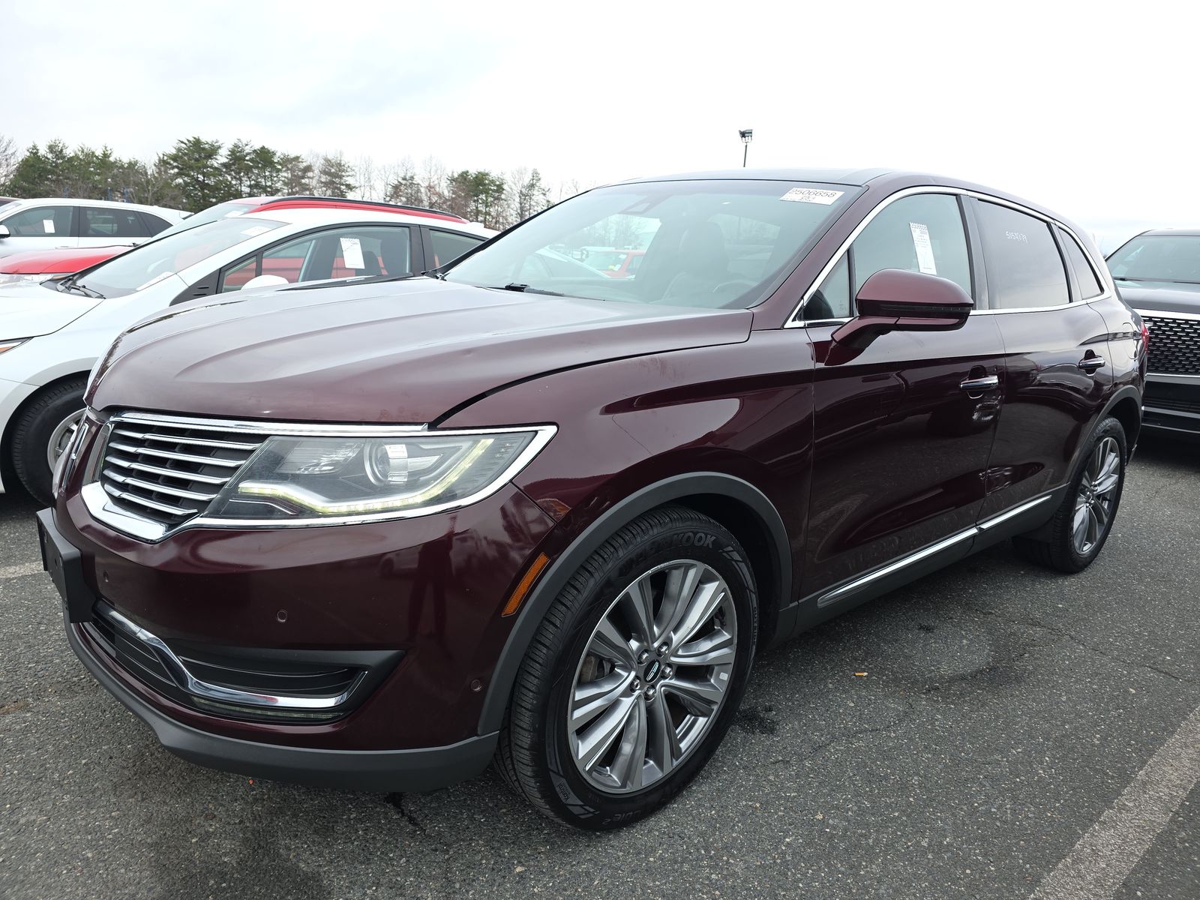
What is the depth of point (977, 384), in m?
2.575
